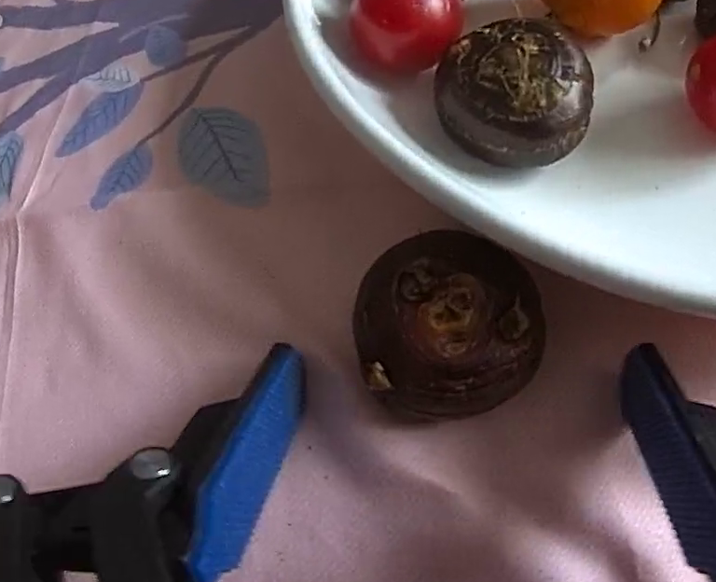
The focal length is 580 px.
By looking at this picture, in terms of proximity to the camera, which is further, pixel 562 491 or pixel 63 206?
pixel 63 206

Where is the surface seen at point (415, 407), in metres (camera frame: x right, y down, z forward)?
(0.011, 0.023, 0.110)

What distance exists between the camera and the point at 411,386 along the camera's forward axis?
0.108m

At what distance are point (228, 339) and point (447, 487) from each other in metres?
0.060

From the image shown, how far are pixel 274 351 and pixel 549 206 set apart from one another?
0.069 m

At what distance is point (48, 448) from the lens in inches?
5.07

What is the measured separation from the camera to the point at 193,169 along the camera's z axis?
159 millimetres

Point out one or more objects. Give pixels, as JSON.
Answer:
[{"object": "dark brown water chestnut", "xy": [449, 325]}]

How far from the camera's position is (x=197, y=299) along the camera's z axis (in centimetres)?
14.0

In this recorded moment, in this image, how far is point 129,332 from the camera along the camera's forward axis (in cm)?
13.9

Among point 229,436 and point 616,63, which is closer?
point 229,436

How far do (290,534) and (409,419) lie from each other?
0.036 metres

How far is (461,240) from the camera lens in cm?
11.8

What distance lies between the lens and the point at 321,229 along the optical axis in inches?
5.67

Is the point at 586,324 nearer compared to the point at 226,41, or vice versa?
the point at 586,324

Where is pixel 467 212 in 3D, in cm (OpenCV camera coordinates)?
(2.0, -1.4, 10.3)

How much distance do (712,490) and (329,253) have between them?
0.101 m

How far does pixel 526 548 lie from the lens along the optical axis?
105 millimetres
